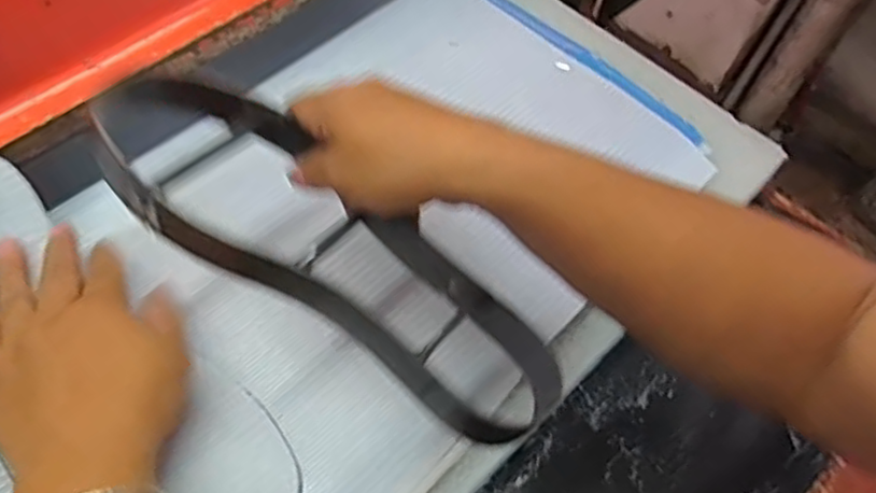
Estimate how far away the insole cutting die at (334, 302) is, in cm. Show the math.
Opposite edges: (101, 94), (558, 396)
Real size ~ 28.9 cm
Size in the image = sqrt((558 - 101)**2 + (396 - 94)**2) = 548 px
Focal length ~ 730 px
Depth = focal length * real size / size in the image = 730 * 28.9 / 548 = 38.5 cm
